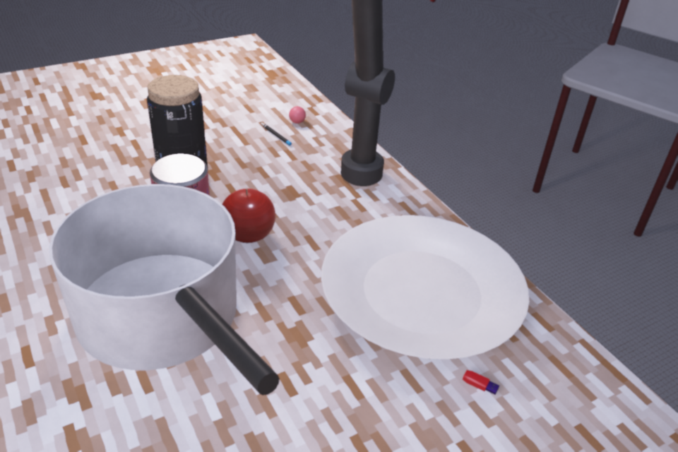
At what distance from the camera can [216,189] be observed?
995 millimetres

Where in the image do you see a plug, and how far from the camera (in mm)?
[480,382], 720 mm

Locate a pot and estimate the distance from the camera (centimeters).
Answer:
[148, 261], 85.3 centimeters

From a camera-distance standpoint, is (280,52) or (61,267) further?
(280,52)

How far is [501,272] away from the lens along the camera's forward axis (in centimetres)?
85.7

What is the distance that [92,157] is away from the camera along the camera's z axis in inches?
41.18

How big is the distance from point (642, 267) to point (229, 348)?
186.2 cm

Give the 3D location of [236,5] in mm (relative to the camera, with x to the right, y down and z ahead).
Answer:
(-589, -1273, 3728)

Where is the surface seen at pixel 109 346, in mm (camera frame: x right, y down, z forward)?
(-248, 130, 698)

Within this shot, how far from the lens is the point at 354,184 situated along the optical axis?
1019mm

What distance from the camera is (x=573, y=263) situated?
2.09 meters

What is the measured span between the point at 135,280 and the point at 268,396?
0.25 m

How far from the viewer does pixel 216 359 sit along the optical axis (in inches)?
29.03

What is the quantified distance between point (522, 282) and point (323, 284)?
257mm

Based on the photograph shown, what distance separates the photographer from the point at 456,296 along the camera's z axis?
0.83 metres

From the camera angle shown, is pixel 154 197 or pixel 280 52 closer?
pixel 154 197

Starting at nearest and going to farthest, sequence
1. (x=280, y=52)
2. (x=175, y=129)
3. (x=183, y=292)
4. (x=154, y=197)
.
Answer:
(x=183, y=292), (x=154, y=197), (x=175, y=129), (x=280, y=52)

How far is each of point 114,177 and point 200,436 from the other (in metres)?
0.50

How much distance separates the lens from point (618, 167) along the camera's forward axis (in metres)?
2.57
